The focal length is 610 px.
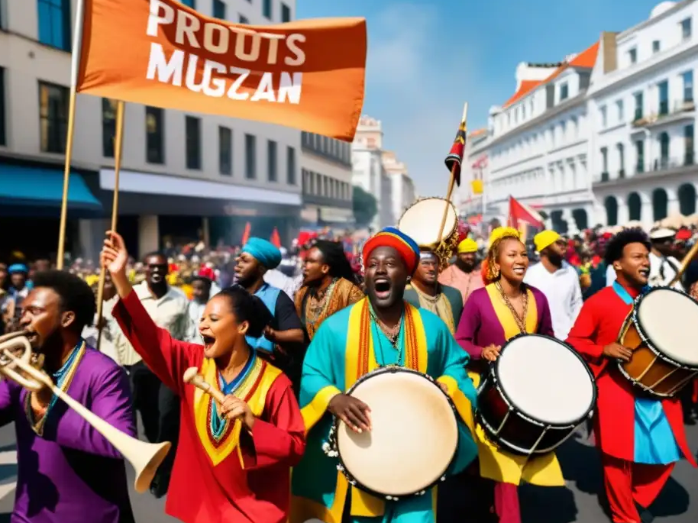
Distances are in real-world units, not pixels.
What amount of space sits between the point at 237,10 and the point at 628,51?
87.3 feet

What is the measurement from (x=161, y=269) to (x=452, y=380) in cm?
330

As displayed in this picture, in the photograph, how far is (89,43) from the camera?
3.57 m

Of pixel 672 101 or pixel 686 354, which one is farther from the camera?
pixel 672 101

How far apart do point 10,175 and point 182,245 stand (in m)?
9.70

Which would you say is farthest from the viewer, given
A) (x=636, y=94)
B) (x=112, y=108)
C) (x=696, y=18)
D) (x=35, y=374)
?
(x=636, y=94)

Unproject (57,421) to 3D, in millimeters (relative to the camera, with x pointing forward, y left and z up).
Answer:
(2425, 1156, -637)

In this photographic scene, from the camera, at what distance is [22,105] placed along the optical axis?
56.8 feet

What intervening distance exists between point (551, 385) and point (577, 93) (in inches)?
1934

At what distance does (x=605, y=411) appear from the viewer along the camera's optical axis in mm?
4242

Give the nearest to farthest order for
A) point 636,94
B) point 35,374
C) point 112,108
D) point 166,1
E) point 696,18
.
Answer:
point 35,374 < point 166,1 < point 112,108 < point 696,18 < point 636,94

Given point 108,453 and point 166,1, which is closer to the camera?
point 108,453

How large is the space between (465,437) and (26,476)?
79.4 inches

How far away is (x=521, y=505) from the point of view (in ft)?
15.9

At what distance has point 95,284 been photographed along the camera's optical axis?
23.0 feet

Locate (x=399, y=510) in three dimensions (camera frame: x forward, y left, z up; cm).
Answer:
(291, -24, -119)

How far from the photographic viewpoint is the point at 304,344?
4838 millimetres

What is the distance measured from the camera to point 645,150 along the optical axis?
39198 millimetres

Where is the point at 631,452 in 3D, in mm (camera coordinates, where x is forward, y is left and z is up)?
(4123, -1928, -1301)

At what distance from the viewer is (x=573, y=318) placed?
6.63 metres

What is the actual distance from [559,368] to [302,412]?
162 cm

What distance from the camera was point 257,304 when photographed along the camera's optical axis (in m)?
3.41

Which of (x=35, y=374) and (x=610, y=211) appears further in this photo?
(x=610, y=211)
